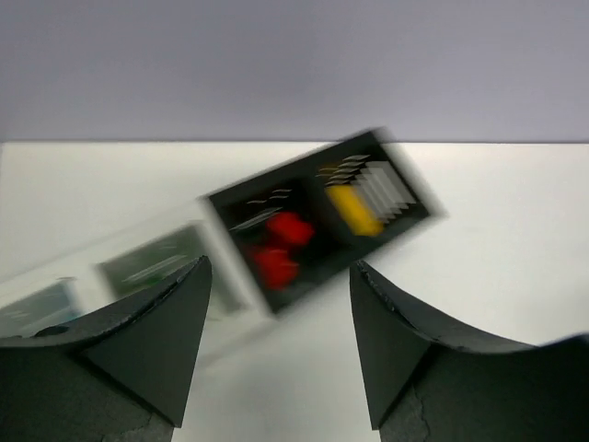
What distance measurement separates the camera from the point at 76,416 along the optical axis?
6.4cm

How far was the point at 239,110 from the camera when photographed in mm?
407

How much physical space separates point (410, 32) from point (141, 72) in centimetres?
25.9

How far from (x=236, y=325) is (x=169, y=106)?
254 millimetres

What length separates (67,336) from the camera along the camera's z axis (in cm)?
7.0

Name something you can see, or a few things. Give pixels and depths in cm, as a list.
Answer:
- black container (321, 216): 31.2 cm

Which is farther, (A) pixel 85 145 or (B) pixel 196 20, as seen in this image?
(A) pixel 85 145

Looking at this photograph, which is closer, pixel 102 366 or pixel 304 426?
pixel 102 366

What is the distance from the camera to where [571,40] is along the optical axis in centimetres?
39.2

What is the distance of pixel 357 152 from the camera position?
0.339m

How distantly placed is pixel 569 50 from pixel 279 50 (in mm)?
336

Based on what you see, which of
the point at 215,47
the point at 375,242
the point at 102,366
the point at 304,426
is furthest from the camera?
the point at 304,426

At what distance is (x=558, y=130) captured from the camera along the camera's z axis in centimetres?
57.9

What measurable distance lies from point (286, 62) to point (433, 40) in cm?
14.9

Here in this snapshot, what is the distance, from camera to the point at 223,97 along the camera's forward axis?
0.383m

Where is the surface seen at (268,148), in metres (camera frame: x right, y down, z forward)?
(-0.032, -0.096, 0.467)

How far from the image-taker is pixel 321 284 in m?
0.275

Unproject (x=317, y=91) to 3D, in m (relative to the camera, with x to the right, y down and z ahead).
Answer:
(0.027, -0.146, 0.400)
